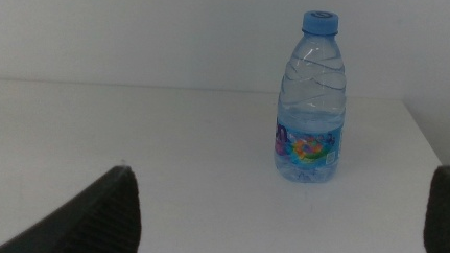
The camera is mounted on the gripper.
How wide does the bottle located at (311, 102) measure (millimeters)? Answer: Around 63 mm, I'd say.
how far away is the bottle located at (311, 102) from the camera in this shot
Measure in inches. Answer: It's roughly 17.2 in from the lens.
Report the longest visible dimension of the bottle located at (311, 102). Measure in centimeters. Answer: About 16.5 cm.
